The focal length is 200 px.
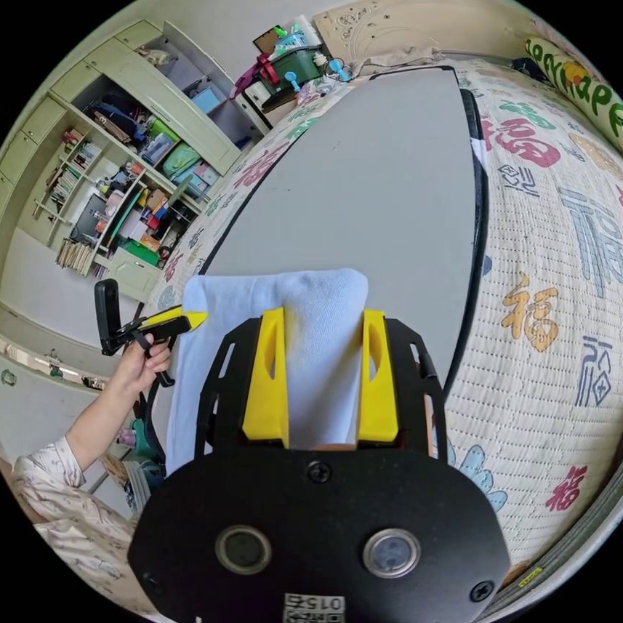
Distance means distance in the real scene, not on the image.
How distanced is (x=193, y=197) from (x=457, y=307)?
14.158ft

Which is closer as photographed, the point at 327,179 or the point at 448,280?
the point at 448,280

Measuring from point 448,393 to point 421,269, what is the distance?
0.19 m

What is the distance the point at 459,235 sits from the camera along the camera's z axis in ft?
0.92

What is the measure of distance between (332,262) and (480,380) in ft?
1.02

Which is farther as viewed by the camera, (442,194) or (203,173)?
(203,173)

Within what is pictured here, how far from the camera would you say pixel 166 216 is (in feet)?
9.73

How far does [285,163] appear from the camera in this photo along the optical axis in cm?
73.0

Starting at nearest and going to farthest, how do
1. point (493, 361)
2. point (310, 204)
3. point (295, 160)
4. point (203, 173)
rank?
point (493, 361)
point (310, 204)
point (295, 160)
point (203, 173)

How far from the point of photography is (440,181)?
13.11 inches

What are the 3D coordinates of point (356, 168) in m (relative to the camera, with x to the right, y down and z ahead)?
(0.121, -0.395, 0.479)

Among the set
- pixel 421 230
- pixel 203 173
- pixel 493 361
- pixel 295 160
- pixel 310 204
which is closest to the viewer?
pixel 493 361

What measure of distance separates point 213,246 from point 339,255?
2.019 feet

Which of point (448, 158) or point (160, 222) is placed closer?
point (448, 158)

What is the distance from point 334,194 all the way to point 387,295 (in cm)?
32.6

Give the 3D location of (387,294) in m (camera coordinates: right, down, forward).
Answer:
(0.118, -0.028, 0.305)

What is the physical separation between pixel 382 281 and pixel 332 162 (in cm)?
48.5

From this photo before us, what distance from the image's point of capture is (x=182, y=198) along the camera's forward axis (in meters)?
2.87

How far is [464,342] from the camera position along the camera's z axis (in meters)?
0.23

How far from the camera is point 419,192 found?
1.146 ft

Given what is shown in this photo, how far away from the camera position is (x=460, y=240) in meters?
0.28

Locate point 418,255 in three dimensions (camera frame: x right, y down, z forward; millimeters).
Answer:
(177, -94, 306)

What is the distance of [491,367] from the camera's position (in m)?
0.21
